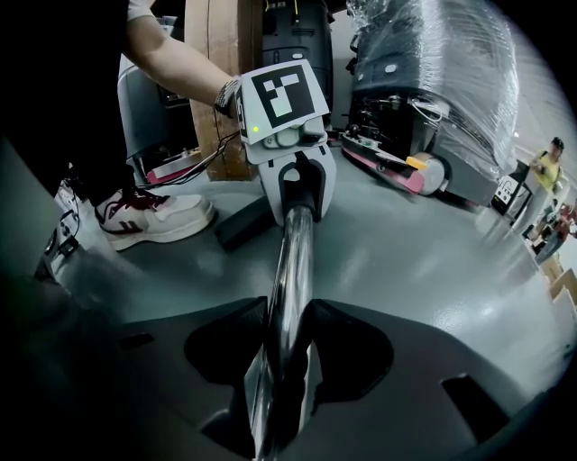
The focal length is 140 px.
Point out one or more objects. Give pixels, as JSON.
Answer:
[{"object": "wooden panel", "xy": [242, 37]}, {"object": "plastic-wrapped machine", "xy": [450, 80]}]

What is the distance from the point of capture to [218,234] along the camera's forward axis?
195 mm

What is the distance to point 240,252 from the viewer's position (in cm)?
19.6

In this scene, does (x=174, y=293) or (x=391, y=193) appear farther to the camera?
(x=391, y=193)

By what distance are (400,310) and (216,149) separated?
500mm

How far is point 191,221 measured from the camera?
0.205 m

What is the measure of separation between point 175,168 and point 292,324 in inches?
24.13

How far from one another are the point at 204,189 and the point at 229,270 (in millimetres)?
301

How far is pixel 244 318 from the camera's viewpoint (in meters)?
0.068

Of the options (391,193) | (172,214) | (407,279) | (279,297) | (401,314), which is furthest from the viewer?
(391,193)

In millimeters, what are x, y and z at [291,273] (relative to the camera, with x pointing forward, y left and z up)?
(112, -1, -35)

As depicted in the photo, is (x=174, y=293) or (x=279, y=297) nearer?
(x=279, y=297)

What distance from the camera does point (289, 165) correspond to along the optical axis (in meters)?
0.166

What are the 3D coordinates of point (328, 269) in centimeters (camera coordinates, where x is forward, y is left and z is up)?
(17.7, -5.2, -5.1)

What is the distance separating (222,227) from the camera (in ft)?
0.637

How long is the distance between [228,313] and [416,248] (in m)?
0.304

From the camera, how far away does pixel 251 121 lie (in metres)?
0.103

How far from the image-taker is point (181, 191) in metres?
0.357
